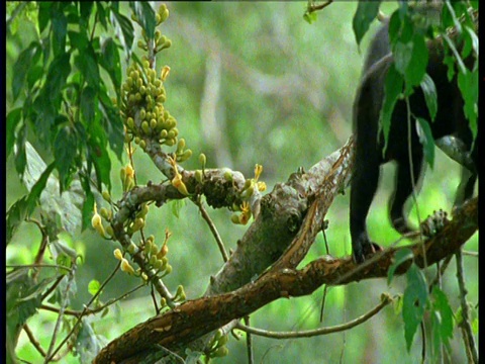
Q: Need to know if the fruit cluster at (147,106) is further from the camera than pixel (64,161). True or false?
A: true
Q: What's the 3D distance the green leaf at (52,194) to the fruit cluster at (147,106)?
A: 22cm
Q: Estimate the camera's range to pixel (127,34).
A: 162cm
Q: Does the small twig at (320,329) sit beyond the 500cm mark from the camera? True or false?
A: false
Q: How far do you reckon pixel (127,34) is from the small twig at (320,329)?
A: 69cm
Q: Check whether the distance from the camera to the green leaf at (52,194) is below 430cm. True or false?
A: true
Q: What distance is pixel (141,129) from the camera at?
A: 221cm
